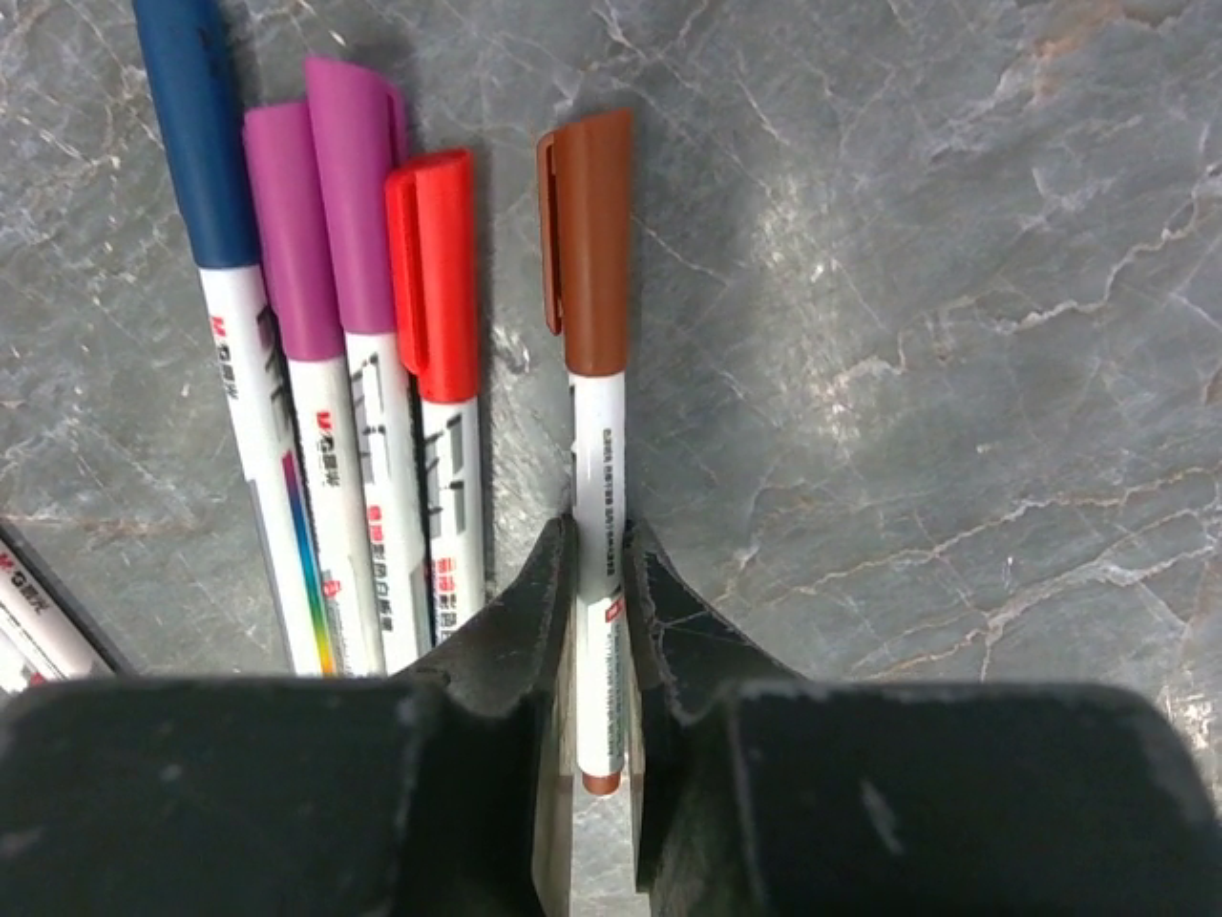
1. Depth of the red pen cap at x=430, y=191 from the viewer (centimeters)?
Roughly 11.6 centimeters.
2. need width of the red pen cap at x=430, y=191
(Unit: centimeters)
Roughly 1.3 centimeters.
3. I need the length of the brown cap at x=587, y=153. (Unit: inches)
Roughly 1.6 inches.
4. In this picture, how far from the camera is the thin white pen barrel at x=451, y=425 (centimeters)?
Roughly 13.3 centimeters.
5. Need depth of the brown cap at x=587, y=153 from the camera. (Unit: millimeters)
Roughly 111 millimeters.
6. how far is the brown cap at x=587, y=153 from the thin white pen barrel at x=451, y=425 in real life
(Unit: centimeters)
Roughly 5.2 centimeters.
